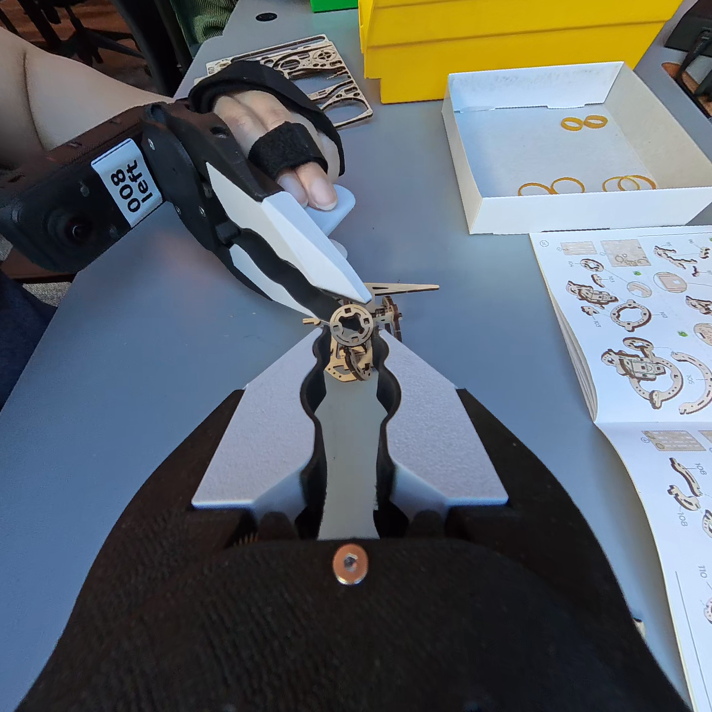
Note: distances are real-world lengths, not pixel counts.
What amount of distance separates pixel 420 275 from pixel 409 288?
2.27 inches

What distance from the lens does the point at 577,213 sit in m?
0.226

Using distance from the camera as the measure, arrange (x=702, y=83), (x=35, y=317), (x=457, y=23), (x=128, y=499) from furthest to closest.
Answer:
(x=702, y=83)
(x=457, y=23)
(x=35, y=317)
(x=128, y=499)

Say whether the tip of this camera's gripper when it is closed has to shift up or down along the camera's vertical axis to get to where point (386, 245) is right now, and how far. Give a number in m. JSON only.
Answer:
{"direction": "up", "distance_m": 0.078}

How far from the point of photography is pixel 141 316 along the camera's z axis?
0.228 meters

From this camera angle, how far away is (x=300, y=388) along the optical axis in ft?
0.312

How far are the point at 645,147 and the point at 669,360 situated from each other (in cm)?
22.3

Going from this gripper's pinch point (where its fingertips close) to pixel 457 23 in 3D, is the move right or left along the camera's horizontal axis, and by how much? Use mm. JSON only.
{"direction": "right", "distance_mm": 96}

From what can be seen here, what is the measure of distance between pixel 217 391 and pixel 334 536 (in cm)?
11.6

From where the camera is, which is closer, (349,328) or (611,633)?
(611,633)

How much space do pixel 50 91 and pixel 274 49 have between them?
11.52 inches

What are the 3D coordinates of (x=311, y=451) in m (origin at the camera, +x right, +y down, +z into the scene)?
(-0.011, 0.024, 0.075)

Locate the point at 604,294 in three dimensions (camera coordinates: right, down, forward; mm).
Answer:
(174, -43, 209)

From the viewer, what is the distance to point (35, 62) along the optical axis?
0.244m

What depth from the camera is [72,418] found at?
0.640ft

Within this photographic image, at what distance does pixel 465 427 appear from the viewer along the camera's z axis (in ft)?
0.267

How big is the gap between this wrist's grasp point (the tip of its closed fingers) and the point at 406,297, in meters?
0.086

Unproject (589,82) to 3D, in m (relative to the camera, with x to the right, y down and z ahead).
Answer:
(0.234, -0.273, 0.298)

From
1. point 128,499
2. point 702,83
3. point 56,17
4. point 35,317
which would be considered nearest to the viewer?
point 128,499

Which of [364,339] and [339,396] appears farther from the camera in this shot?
[339,396]

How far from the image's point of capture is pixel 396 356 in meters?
0.111

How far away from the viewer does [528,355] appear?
198 millimetres

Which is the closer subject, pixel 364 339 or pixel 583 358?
pixel 364 339

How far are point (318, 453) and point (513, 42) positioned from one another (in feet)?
1.402

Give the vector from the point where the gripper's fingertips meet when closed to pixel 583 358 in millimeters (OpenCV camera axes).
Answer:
(143, 15, 32)

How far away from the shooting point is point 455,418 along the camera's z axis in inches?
3.30

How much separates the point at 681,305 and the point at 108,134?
1.203 feet
